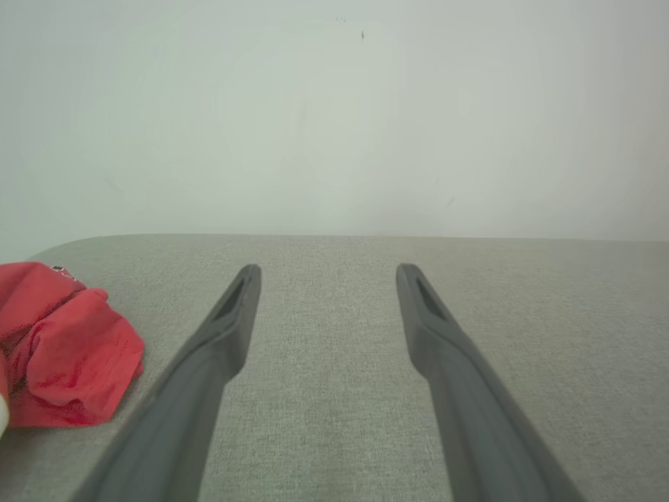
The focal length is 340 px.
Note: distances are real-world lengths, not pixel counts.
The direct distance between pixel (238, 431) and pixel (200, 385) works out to 153 millimetres.
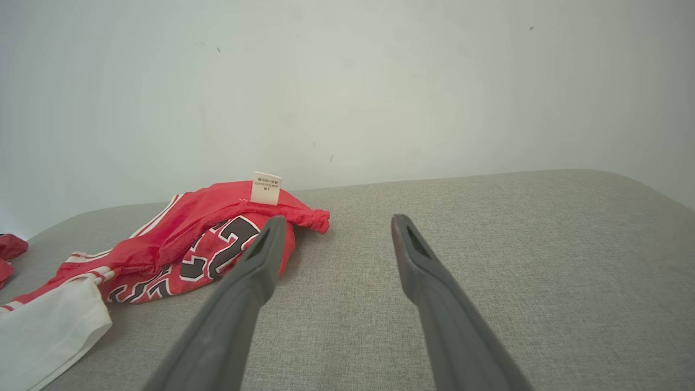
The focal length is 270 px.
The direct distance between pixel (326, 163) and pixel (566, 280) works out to 471 millimetres.
